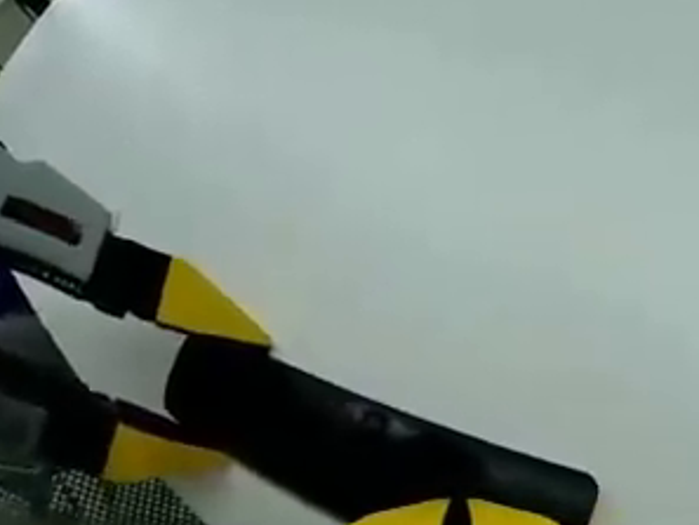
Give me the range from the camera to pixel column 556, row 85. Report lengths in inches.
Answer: 6.7
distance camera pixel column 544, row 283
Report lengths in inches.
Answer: 5.8
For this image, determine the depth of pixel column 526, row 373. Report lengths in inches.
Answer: 5.6
